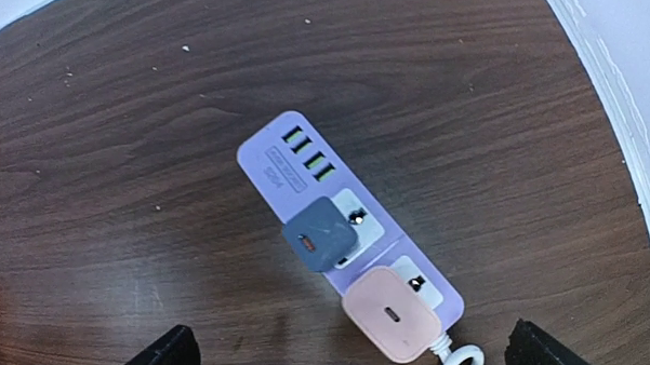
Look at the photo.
Suppose someone insists the pink plug @ (x=393, y=315) is not closer to the camera than the purple power strip. Are they right or wrong?
Answer: wrong
Shove the pink plug @ (x=393, y=315) away from the purple power strip: does it go right or left in this picture?
Answer: right
Exchanging the purple power strip with the pink plug @ (x=393, y=315), does the purple power strip travel toward the image's right or left side?
Answer: right
Which of the purple power strip or the pink plug @ (x=393, y=315) sits with a smaller gap to the image's lower border?
Answer: the pink plug
If the camera fired its flash, would the purple power strip catch more of that light than the pink plug @ (x=393, y=315)?
Answer: no
